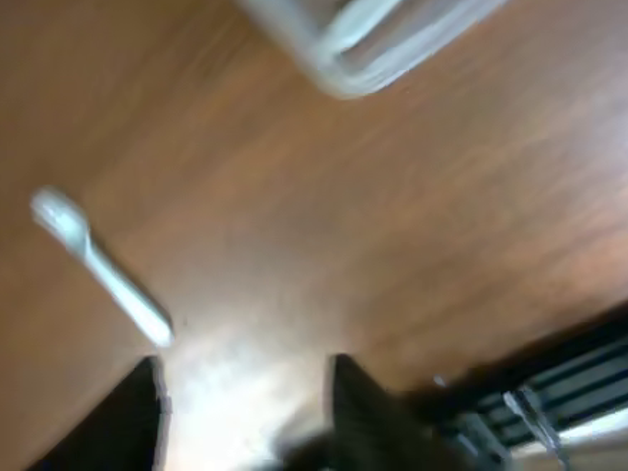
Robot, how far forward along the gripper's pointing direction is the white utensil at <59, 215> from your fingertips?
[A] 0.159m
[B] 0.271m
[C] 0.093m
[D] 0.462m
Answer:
B
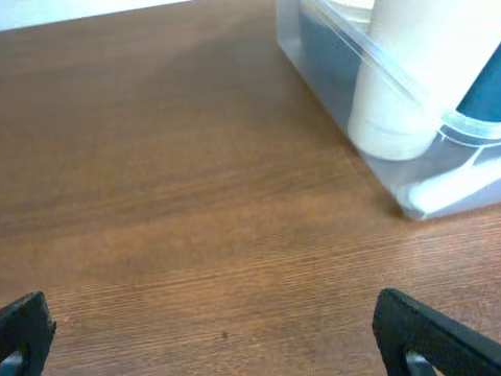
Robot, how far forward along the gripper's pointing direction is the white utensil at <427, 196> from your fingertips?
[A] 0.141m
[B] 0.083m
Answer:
A
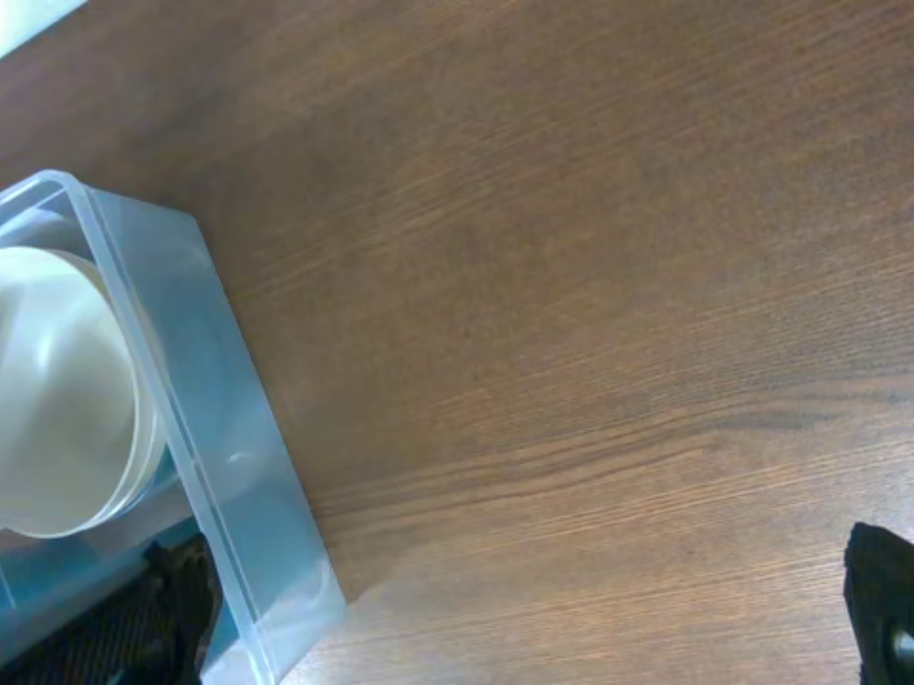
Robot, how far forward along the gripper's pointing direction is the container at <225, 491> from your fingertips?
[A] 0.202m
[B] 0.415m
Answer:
A
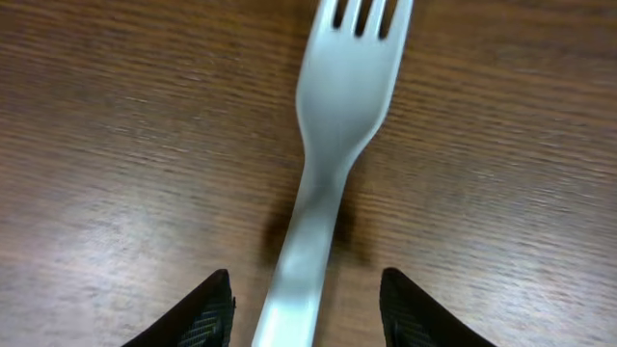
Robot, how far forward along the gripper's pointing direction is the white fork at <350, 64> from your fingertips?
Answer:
0.015m
